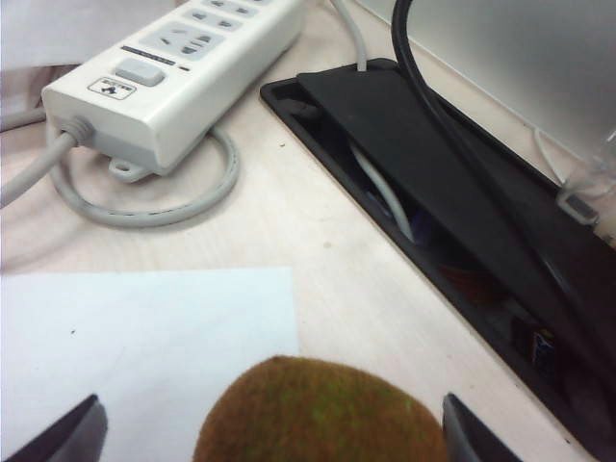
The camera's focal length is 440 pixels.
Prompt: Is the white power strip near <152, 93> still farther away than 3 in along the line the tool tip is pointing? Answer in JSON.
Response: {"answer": true}

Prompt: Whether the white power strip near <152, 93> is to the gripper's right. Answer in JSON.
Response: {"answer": false}

